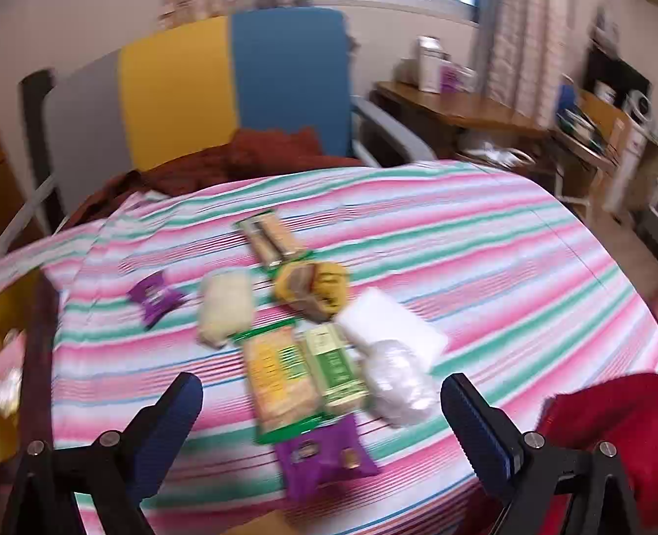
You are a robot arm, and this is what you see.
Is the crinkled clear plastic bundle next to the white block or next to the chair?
Block
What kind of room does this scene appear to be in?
It appears to be a room in a home, with curtains, a chair and a wooden side table.
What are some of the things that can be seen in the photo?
There are purple wrapped items, yellow and green packets, a white block, a crinkled clear plastic bundle, a chair and a red cloth.
Depth to the purple sachet located at (155, 298), please.
Roughly 11.6 inches from the viewpoint.
